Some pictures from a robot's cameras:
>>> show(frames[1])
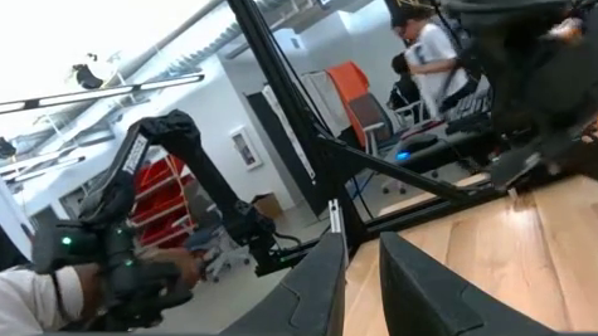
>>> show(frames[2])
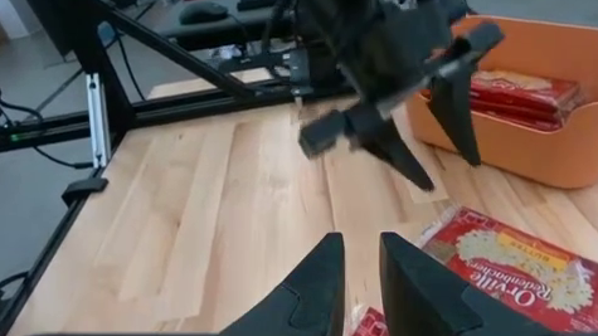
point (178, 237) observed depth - 0.484 meters
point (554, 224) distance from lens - 0.394 meters
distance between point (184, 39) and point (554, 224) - 0.858 meters
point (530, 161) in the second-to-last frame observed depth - 0.327 meters
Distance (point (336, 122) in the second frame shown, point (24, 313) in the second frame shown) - 0.378 meters
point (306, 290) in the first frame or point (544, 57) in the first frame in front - point (306, 290) in the first frame
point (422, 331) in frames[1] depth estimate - 0.072 meters
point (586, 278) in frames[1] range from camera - 0.393 meters
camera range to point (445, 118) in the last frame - 0.335 meters
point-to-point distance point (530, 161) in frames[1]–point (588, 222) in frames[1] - 0.241 meters
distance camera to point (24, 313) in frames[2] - 0.430 meters
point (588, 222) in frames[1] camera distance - 0.482 meters
